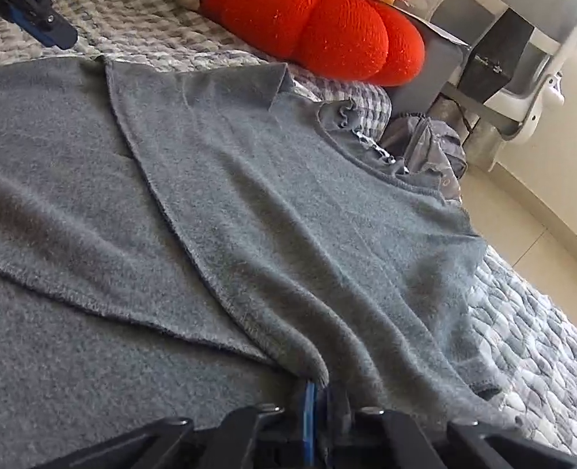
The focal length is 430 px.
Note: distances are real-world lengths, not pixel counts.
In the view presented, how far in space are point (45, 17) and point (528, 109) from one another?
3.763 feet

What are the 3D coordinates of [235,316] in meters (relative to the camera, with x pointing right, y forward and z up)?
(-0.022, 0.171, -0.033)

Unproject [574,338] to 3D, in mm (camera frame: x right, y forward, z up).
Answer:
(245, 300, -84)

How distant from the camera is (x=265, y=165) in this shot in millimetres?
289

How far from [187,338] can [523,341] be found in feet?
0.76

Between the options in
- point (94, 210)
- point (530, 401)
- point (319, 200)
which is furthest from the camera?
point (319, 200)

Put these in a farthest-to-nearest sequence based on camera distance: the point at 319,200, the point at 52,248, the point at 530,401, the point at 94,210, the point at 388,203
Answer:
the point at 388,203
the point at 319,200
the point at 530,401
the point at 94,210
the point at 52,248

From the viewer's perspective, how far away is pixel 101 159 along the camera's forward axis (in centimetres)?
22.1

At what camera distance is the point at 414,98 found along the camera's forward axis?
84.0 cm

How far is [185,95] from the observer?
328 millimetres

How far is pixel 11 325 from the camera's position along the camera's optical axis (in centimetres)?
13.1

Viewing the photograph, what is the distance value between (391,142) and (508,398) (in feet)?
2.06

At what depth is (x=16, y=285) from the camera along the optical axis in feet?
0.47

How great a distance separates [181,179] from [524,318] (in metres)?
0.26

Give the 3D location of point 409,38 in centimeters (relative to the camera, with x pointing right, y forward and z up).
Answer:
(17.5, 58.5, 30.3)

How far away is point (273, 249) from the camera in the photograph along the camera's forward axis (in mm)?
216

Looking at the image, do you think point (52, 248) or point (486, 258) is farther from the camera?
point (486, 258)

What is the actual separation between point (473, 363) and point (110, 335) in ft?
0.56

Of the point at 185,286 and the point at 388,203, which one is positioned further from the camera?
the point at 388,203

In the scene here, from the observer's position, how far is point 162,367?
0.14 m

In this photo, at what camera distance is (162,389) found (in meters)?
0.14

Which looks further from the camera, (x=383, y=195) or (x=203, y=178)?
(x=383, y=195)

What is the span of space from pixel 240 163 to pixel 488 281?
0.20 meters
